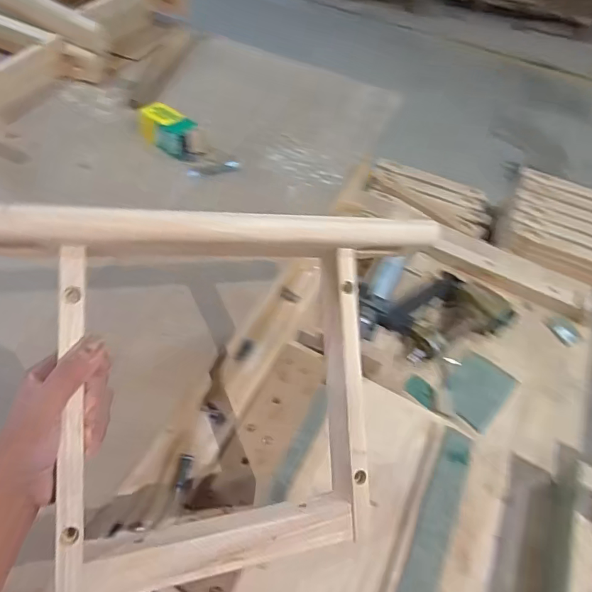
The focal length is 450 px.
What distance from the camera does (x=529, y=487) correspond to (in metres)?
0.748

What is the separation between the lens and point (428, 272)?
0.958 metres

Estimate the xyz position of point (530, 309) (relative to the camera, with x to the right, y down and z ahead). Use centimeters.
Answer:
(47.2, 2.4, 95.0)

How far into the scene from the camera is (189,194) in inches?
32.60

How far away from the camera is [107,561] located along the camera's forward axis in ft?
1.261

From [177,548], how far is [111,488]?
0.599ft

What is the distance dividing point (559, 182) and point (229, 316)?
68.91 inches

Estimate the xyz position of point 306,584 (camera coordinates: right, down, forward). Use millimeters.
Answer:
(12, 382, 639)

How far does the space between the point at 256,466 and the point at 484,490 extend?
0.354m

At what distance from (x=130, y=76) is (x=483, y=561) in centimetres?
118.3

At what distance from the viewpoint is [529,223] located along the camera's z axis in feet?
5.652

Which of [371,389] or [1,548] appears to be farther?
[371,389]

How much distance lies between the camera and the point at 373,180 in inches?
81.64

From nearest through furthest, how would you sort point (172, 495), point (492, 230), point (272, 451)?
point (172, 495)
point (272, 451)
point (492, 230)

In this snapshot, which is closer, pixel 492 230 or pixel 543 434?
pixel 543 434

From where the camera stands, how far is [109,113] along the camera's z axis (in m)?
0.950

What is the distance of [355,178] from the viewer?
99.6cm

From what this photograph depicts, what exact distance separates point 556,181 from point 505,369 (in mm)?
1375

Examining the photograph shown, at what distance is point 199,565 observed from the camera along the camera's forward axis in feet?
1.351

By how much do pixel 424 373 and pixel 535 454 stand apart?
0.206 meters

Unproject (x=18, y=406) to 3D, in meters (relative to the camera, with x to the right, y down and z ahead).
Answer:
(-0.225, 0.089, 0.360)

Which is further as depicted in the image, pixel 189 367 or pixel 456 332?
pixel 456 332

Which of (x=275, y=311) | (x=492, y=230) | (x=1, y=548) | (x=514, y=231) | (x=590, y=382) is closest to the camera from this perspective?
(x=1, y=548)
